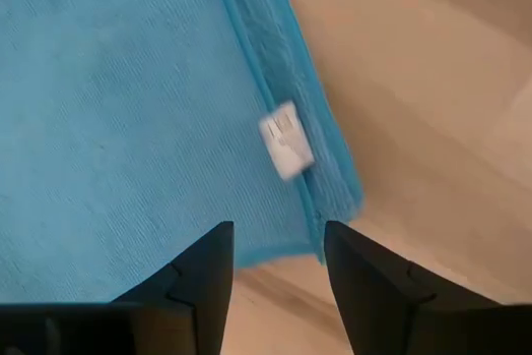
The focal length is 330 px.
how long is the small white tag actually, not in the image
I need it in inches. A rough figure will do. 1 in.
